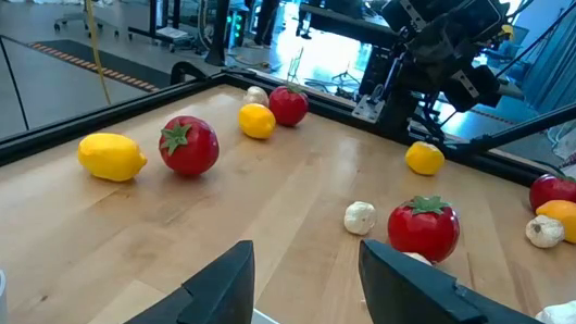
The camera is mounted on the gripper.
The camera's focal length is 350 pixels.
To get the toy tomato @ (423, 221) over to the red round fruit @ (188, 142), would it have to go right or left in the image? left
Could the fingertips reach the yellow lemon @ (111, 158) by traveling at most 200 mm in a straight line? no
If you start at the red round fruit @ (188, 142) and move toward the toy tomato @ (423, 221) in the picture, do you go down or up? down
